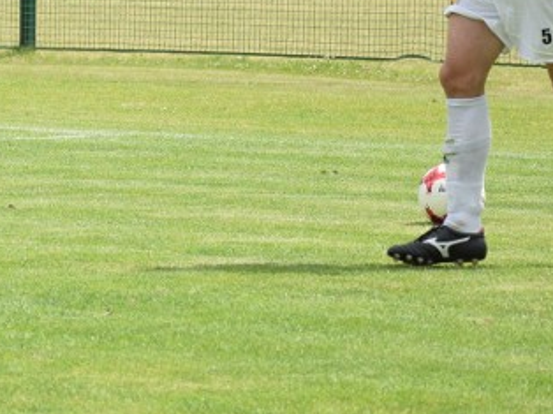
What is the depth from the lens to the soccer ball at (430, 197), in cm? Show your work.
Edges: (432, 166), (435, 224)
Physical size across the line of sight ~ 23.5 cm
Apparent size = sqrt((435 - 432)**2 + (224 - 166)**2) = 58 px
Focal length ~ 4360 px
Depth = focal length * physical size / apparent size = 4360 * 23.5 / 58 = 1766.6 cm
